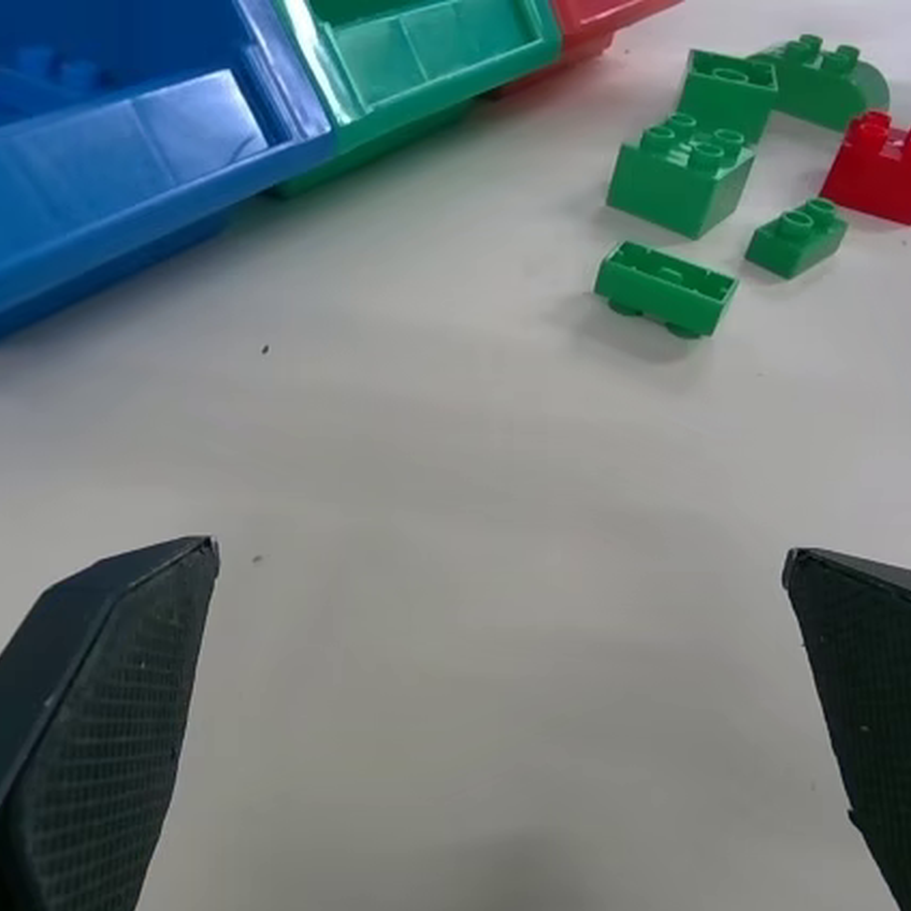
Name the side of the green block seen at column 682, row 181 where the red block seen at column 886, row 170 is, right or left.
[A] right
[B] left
A

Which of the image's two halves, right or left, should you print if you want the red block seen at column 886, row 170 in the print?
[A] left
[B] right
B

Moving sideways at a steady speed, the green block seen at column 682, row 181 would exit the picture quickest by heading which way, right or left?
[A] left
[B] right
B

